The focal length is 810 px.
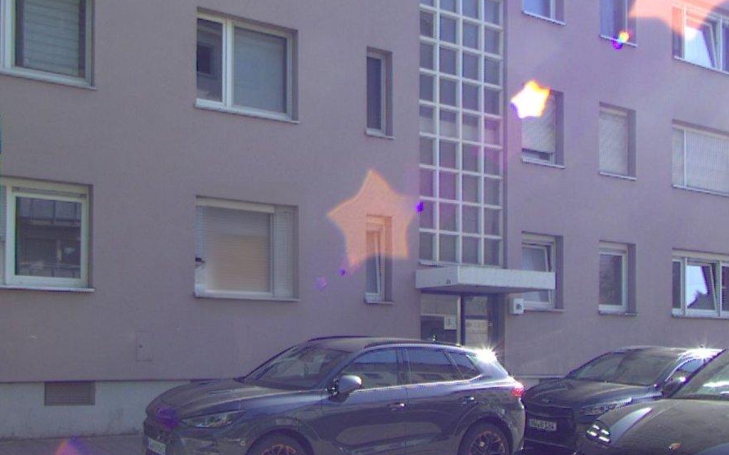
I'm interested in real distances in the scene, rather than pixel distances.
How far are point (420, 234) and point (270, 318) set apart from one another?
145 inches

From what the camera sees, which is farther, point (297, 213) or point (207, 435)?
point (297, 213)

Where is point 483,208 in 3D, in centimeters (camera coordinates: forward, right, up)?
(1626, 226, 31)

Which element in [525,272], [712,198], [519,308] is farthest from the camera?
[712,198]

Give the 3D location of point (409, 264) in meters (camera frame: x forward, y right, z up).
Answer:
(14.26, 0.75, -0.63)

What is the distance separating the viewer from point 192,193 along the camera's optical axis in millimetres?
12184

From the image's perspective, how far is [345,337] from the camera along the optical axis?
1336cm

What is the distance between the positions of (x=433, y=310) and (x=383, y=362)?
841 centimetres

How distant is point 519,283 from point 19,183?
28.9 feet

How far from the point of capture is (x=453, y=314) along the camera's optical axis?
15.2 m

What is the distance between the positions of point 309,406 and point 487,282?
7570 mm

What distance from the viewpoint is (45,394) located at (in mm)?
10414

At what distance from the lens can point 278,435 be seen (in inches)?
298

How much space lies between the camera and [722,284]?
2087 centimetres

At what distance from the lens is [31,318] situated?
33.8 feet

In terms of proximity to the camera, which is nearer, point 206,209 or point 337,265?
point 206,209

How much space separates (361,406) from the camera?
8011 millimetres

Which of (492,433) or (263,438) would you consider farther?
(492,433)

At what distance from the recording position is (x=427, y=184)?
15.0 meters

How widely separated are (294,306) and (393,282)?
204 cm

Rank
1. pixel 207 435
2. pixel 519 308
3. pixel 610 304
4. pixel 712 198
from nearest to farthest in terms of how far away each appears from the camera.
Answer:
pixel 207 435
pixel 519 308
pixel 610 304
pixel 712 198

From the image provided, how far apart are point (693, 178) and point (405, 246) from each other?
9.03 metres

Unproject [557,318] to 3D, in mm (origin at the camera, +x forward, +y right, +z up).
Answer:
(16557, 3783, -1770)
